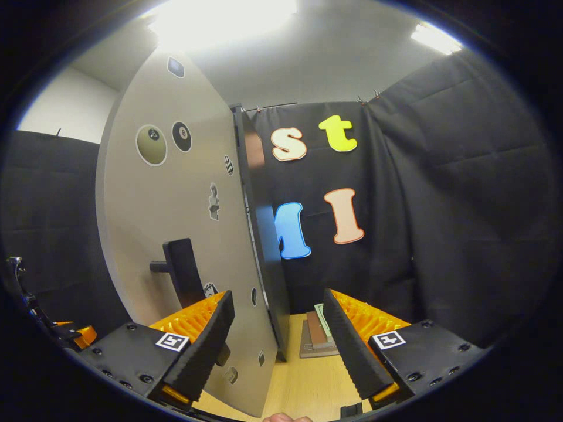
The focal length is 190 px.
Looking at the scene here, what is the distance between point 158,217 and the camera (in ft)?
0.509

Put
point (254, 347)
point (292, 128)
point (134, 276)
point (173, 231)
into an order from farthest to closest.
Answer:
point (292, 128)
point (254, 347)
point (173, 231)
point (134, 276)

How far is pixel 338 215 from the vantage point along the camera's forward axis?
0.891 meters

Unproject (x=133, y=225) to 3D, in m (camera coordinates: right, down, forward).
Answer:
(-0.124, 0.013, 0.122)

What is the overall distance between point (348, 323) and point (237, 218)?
318 millimetres

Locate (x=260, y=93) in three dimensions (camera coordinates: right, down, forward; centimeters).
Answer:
(-15.0, -98.3, 112.7)

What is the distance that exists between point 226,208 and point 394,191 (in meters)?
0.841

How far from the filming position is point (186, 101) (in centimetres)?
21.7

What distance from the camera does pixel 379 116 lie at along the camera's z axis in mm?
865

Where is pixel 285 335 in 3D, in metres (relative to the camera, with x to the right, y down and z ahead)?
(0.015, 0.445, 0.473)

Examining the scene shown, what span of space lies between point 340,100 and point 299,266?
1.207 m

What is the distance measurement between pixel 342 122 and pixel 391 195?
0.546 metres

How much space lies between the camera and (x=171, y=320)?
0.080 metres

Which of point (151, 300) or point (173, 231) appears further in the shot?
point (173, 231)

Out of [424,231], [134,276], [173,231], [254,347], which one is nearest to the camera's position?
[134,276]

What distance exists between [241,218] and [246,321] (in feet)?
0.782

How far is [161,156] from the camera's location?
16.7 cm

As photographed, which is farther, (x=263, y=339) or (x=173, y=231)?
(x=263, y=339)

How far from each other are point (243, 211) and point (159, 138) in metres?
0.268

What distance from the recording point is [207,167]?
280mm

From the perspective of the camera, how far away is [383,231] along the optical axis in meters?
0.831

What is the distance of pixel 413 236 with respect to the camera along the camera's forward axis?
2.383 feet
